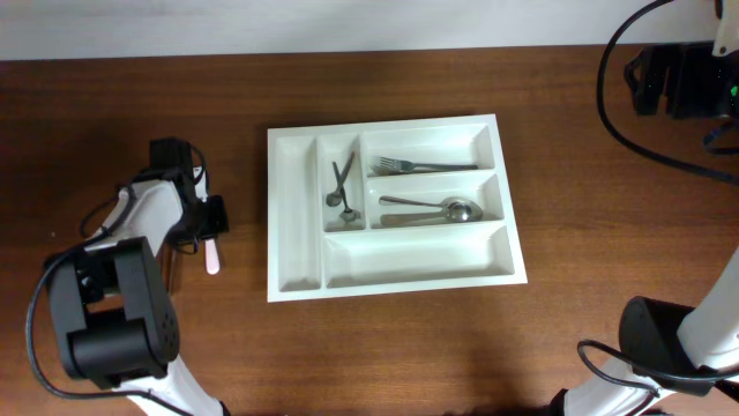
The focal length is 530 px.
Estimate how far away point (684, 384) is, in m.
0.42
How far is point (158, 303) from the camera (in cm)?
49.9
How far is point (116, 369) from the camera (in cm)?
48.9
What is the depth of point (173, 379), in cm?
55.3
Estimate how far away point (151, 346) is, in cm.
48.4
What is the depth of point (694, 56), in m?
0.47
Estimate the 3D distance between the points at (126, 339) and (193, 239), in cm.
37.9
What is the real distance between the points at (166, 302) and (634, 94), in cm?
51.4
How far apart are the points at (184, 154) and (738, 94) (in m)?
0.68
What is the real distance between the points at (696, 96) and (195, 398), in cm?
61.7
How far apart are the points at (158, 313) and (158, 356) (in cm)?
3.9
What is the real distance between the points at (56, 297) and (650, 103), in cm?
59.0
